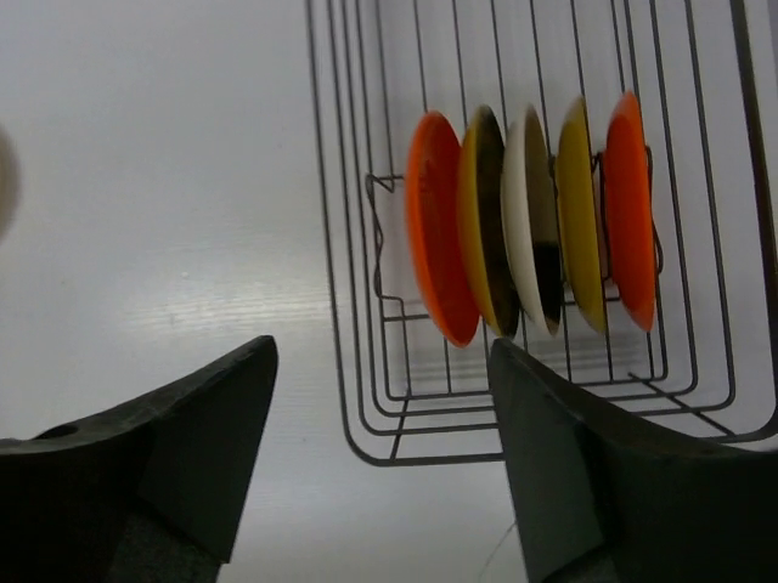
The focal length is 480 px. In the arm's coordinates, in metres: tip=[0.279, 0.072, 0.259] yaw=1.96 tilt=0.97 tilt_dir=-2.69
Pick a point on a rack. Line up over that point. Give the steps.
Rack: pixel (353, 304)
Where the gripper would land: (422, 341)
Gap right in the image ~ -0.056 m
Gap up in the image ~ 0.029 m
Image right, in the arm's axes = (cos(yaw), sin(yaw)) = (cos(1.96), sin(1.96)) = (-0.379, 0.925)
Image up, in the arm's axes = (-sin(yaw), cos(yaw)) = (-0.925, -0.379)
Move = gap right * image right + gap up * image up = -0.056 * (-0.379, 0.925) + 0.029 * (-0.925, -0.379) = (-0.006, -0.063) m
Goal = tip + move = (0.279, 0.072) + (-0.006, -0.063) = (0.273, 0.009) m
Length of the move = sqrt((-0.006)**2 + (-0.063)**2) = 0.063 m
Lined up before moving (within 0.02 m)? 0.063 >= 0.02, so no
